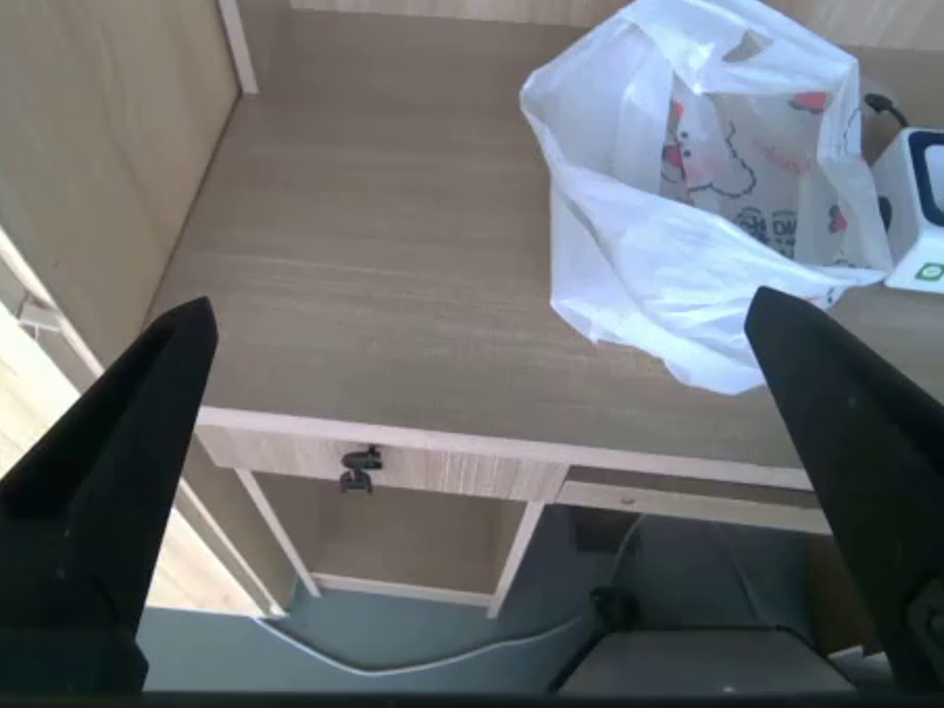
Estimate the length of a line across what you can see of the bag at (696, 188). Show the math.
Actual size: about 23.4 cm
Edges: (551, 213), (861, 160)
Size in pixels = sqrt((861 - 551)^2 + (213 - 160)^2) = 314 px
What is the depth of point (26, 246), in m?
0.350
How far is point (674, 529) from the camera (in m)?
1.102
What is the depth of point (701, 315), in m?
0.421
